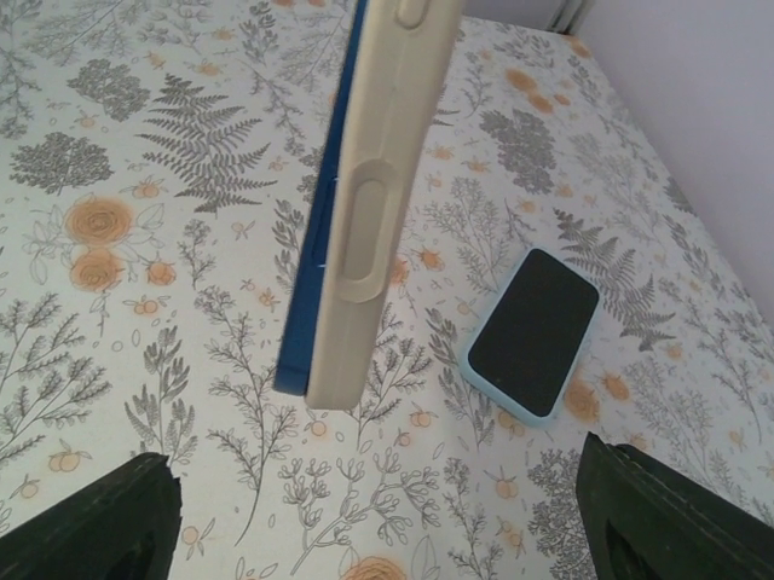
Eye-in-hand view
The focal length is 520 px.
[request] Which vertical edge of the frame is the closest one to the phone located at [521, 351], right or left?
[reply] Right
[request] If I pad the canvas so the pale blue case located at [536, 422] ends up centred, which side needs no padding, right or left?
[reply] Left
